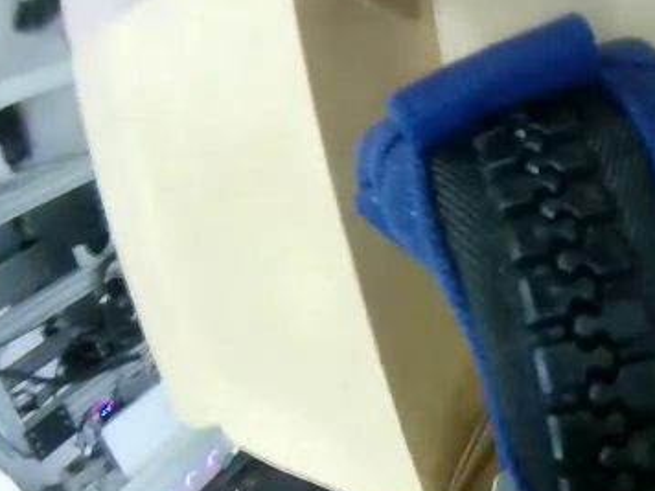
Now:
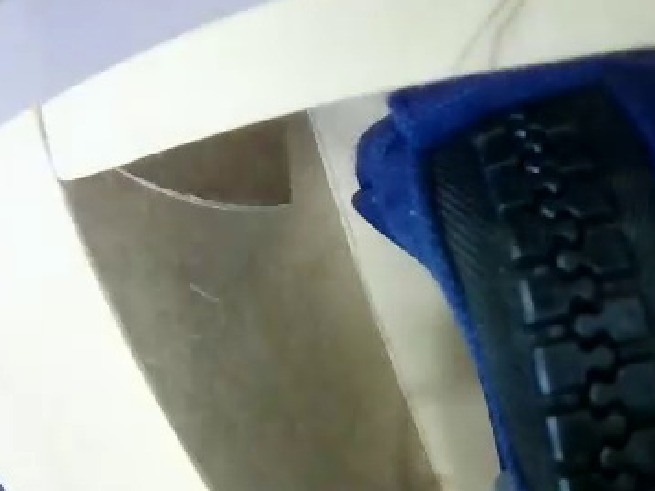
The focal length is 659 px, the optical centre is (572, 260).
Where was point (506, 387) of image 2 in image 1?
on the gripper
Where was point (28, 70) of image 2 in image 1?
out of view
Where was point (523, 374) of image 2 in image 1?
on the gripper
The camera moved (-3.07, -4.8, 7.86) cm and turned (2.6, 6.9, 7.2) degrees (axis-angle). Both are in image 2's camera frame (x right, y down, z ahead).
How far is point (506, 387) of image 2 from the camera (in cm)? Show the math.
In image 1: it moves with the camera, so can't triangulate
Depth ≈ 8.6 cm
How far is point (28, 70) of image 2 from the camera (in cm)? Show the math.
In image 1: out of view, so can't triangulate
Depth ≈ 18.8 cm
